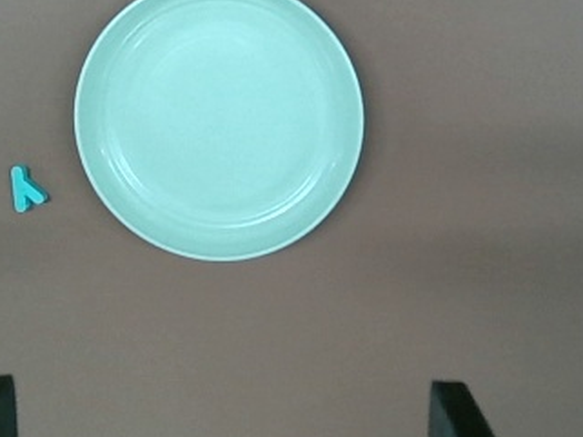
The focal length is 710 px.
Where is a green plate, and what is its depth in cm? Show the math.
Pixel: (220, 106)
Edges: (75, 118), (362, 118)
Apparent size = 362 - 75 = 287 px
Actual size ≈ 19.7 cm
Distance = focal length × actual size / apparent size = 710 × 19.7 / 287 = 48.7 cm
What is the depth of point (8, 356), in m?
0.554
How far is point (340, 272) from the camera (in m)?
0.529
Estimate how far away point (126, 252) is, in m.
0.532
